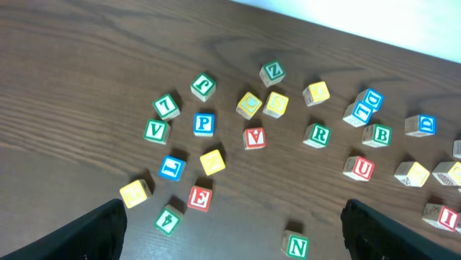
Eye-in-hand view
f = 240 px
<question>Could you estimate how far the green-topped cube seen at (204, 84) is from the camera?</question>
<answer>0.371 meters</answer>
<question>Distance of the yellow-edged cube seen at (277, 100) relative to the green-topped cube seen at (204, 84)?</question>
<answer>0.120 meters</answer>
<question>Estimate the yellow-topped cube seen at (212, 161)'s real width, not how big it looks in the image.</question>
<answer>0.030 meters</answer>
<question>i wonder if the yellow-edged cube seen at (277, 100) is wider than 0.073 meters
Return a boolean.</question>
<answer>false</answer>
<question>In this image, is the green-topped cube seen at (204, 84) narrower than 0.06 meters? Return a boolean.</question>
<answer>true</answer>
